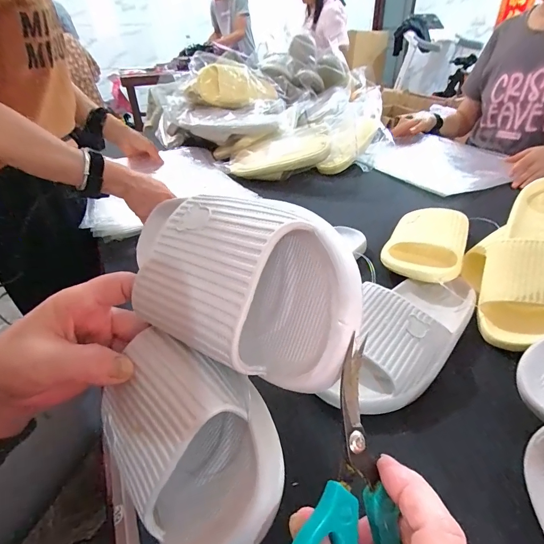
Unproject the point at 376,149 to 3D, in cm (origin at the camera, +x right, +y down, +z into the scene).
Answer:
(29.6, -34.9, 98.3)

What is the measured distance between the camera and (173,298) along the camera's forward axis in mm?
215

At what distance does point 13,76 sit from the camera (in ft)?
1.94

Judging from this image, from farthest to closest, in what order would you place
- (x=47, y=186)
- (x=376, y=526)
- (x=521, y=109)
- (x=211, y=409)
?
1. (x=521, y=109)
2. (x=47, y=186)
3. (x=211, y=409)
4. (x=376, y=526)

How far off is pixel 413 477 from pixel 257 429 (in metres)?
0.08

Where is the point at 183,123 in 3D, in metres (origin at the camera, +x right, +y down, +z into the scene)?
(-0.239, -0.402, 0.936)

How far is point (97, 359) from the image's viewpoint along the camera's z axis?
0.702 ft

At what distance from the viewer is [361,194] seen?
0.78 m

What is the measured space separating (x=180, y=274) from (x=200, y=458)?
122mm

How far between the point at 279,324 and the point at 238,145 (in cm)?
80.4

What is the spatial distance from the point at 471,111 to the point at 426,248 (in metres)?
0.97

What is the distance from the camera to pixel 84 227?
2.030 ft

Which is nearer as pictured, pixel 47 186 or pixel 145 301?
pixel 145 301

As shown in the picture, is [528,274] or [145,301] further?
[528,274]

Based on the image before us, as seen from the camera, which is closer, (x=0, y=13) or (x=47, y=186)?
(x=0, y=13)

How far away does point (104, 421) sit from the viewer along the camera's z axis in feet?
0.79

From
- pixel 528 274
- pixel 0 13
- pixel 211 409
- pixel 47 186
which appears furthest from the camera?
pixel 47 186

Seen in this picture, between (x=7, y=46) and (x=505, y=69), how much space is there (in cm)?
122.2

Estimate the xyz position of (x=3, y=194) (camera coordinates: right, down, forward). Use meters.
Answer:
(-0.470, -0.137, 0.605)

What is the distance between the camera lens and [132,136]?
86.4cm

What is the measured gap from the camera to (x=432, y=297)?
450mm

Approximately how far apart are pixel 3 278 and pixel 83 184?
0.35 m

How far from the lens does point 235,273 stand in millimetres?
204
